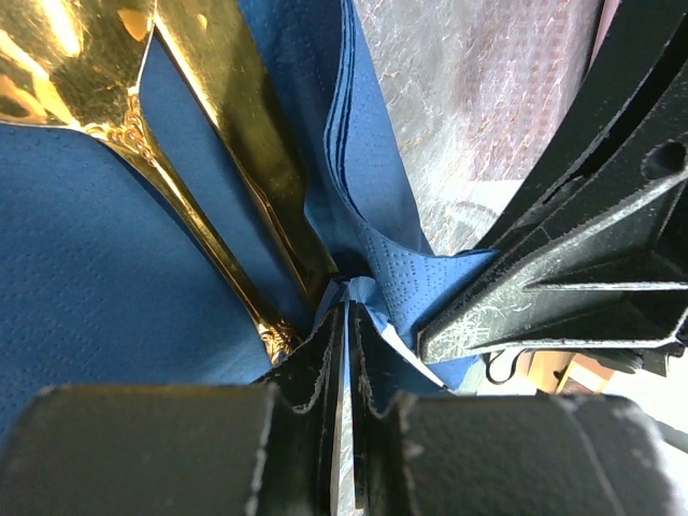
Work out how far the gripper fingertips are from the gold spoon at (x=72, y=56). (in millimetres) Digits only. 106
